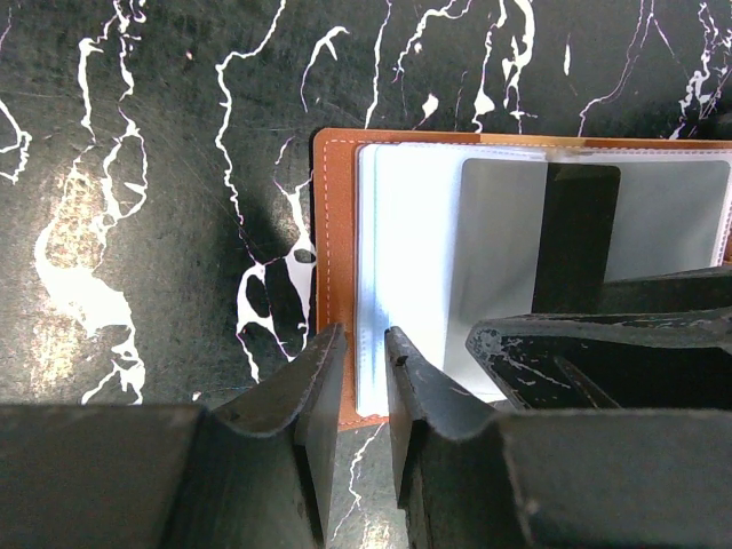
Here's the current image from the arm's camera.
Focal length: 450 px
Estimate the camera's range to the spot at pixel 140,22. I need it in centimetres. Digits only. 11.7
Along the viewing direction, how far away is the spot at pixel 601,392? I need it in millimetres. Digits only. 113
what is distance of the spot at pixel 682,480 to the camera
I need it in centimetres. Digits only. 3.1
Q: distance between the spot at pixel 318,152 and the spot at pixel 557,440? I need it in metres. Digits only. 0.121
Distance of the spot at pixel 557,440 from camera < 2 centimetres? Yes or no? no
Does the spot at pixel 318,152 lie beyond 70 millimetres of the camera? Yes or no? yes
